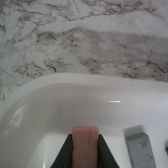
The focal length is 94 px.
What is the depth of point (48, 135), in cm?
10.7
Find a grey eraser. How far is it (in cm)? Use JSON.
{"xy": [139, 149], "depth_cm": 10.3}
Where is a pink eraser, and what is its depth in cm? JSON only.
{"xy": [85, 146], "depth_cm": 7.7}
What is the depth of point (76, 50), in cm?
11.4
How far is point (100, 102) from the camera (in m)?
0.10
